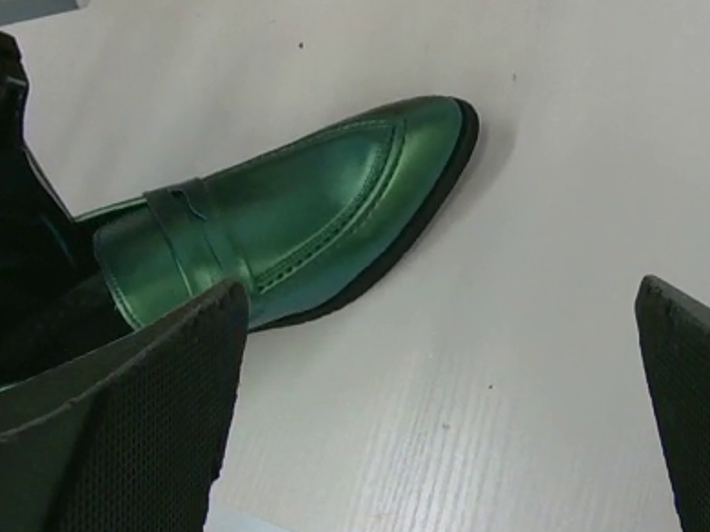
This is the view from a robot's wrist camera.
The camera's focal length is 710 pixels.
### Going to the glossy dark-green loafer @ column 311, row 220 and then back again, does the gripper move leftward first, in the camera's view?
yes

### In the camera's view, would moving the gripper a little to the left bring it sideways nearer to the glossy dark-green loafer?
yes

